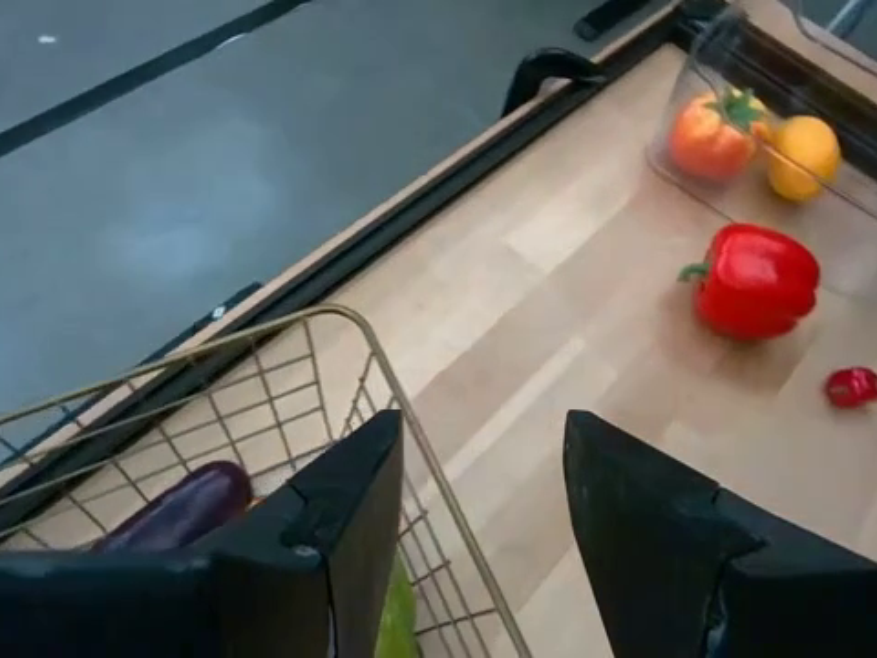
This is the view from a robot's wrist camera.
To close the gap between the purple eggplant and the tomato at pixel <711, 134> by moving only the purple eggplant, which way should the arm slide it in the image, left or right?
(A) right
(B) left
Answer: A
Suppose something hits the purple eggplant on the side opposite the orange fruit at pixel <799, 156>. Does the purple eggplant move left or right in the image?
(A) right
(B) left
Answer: A
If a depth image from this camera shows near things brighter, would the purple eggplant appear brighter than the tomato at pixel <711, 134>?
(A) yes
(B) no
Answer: A
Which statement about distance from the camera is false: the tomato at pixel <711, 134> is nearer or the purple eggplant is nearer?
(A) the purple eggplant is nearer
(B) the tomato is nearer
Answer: B
